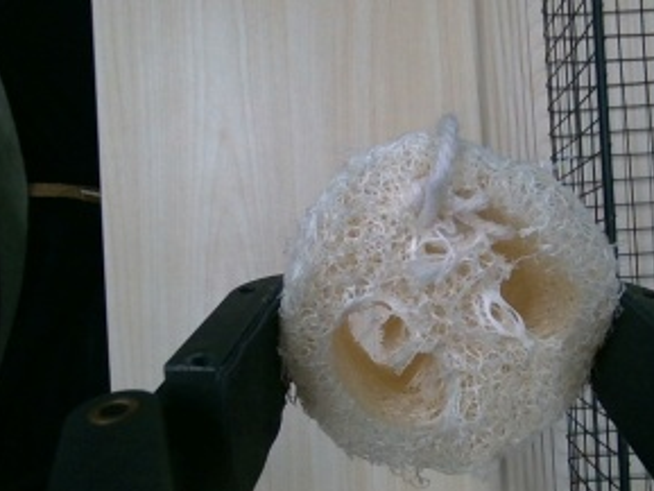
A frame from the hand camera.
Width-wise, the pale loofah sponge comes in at 52 millimetres.
